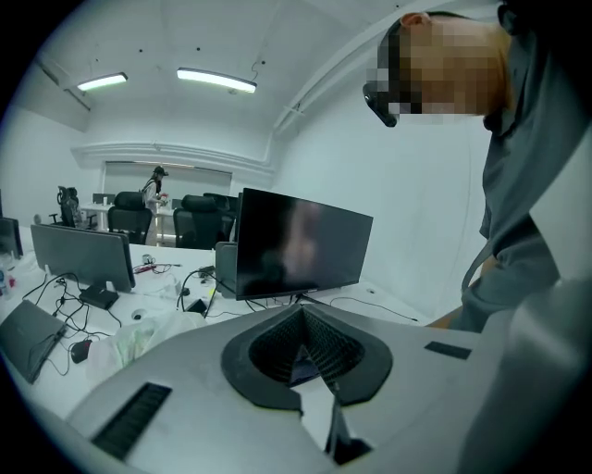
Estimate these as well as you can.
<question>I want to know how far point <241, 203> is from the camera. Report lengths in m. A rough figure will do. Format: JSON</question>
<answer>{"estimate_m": 0.38}</answer>
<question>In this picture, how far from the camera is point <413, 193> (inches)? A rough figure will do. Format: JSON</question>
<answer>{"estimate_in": 31}</answer>
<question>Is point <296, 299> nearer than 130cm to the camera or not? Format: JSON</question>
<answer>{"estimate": true}</answer>
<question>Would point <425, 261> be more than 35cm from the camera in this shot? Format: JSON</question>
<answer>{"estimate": true}</answer>
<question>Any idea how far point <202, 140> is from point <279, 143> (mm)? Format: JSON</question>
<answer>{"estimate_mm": 1715}</answer>
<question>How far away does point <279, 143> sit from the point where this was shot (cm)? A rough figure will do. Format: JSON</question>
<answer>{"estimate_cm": 293}</answer>
